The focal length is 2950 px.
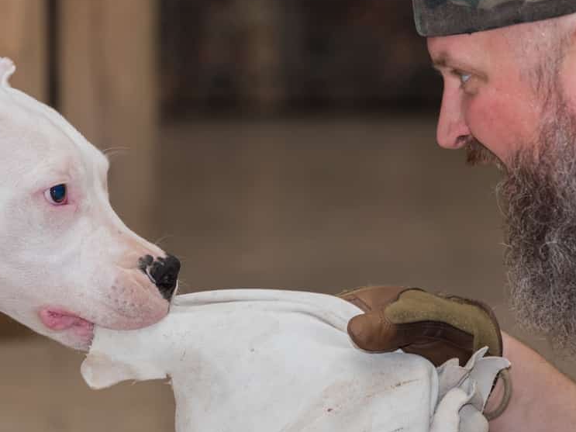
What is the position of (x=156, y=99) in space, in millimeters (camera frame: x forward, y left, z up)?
(7265, 324, 286)

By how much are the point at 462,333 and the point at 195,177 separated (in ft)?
27.0

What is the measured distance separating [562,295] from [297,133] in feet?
38.2

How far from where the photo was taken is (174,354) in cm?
303

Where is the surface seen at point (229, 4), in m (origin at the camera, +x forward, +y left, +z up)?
(16.21, 0.32, 1.16)

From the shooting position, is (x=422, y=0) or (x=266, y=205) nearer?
(x=422, y=0)

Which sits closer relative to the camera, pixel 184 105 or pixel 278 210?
pixel 278 210

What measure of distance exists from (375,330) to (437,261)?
16.0 feet

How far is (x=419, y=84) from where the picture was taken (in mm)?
16612

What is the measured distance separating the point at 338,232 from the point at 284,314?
5.60m

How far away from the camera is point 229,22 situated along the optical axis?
53.3 feet

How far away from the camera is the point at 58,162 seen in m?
3.17

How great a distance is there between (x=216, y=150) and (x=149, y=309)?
10028 mm

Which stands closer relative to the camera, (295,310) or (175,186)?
(295,310)

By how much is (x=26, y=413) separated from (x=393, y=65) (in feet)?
38.5

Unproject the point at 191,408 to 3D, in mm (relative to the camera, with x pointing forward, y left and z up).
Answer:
(2948, 96, -192)

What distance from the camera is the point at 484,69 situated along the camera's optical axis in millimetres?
2887

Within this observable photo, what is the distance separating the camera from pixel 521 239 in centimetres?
300

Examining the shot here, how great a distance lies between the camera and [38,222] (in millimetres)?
3166

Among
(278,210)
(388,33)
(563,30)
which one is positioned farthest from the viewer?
(388,33)

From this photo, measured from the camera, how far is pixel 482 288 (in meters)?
6.86

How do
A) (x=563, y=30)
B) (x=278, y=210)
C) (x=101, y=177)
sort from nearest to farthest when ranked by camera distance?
(x=563, y=30)
(x=101, y=177)
(x=278, y=210)

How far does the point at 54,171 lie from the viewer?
3.16m
